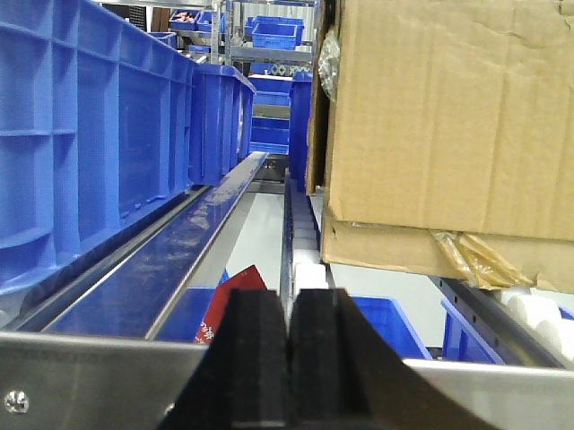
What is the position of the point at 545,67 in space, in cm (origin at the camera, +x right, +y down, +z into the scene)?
(16.4, -8.4, 27.9)

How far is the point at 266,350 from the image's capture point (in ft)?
0.28

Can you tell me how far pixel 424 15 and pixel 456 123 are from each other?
0.235 ft

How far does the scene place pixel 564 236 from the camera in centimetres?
29.5

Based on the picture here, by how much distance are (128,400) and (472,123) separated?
252 mm

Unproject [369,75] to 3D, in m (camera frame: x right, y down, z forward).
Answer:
(0.056, -0.083, 0.292)

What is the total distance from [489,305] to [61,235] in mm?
273

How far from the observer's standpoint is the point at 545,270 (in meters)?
0.30

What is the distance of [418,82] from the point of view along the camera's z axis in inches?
11.40

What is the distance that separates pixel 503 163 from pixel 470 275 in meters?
0.08

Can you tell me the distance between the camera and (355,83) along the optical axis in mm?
293

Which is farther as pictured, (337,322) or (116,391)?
(116,391)

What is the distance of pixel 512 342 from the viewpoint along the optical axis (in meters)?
0.25

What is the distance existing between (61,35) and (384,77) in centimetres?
19.5

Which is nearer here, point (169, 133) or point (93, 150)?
point (93, 150)

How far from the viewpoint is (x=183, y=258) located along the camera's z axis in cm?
31.4

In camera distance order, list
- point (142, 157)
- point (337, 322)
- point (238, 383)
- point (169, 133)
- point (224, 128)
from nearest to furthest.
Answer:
point (238, 383)
point (337, 322)
point (142, 157)
point (169, 133)
point (224, 128)

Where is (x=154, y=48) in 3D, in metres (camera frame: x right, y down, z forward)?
(-0.117, -0.137, 0.400)

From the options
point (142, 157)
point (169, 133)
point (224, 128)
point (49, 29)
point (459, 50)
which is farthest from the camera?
point (224, 128)

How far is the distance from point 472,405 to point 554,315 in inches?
4.45

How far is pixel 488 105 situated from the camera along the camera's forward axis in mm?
287

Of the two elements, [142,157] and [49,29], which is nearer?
[49,29]

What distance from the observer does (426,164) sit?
0.30m
